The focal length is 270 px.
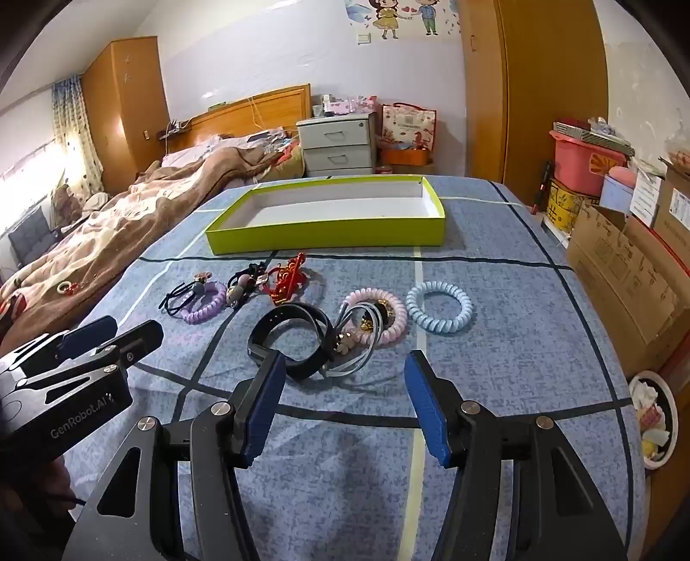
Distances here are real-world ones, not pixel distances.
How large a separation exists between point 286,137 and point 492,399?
1.813 metres

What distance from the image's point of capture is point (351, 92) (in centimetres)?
144.8

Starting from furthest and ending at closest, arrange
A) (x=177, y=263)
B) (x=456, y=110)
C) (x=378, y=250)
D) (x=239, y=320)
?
(x=456, y=110), (x=177, y=263), (x=378, y=250), (x=239, y=320)

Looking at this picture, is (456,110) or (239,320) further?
(456,110)

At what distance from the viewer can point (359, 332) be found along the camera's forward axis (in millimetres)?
183

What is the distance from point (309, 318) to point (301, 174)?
4.622 ft

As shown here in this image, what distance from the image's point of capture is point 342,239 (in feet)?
0.904

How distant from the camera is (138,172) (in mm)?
1596

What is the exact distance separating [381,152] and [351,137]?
1.033 ft

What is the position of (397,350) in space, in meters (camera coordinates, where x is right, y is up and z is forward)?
(0.037, -0.041, 0.175)

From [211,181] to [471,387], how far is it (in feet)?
3.124

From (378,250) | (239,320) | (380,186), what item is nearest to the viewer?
(239,320)

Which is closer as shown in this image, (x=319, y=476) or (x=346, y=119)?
(x=319, y=476)

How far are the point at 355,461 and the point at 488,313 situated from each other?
148mm

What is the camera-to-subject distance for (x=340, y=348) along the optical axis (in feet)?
0.566

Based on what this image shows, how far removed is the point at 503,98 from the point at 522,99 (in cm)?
8.2

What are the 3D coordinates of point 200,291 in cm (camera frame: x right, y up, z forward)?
(-14.2, -0.1, 23.7)

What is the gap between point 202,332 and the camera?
20.3cm

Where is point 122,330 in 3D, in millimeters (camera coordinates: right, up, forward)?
(-242, -44, 215)

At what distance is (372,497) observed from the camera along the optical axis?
0.336 feet

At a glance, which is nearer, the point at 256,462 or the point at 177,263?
the point at 256,462

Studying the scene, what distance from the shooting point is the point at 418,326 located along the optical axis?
0.190 meters

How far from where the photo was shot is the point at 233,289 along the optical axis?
0.225m
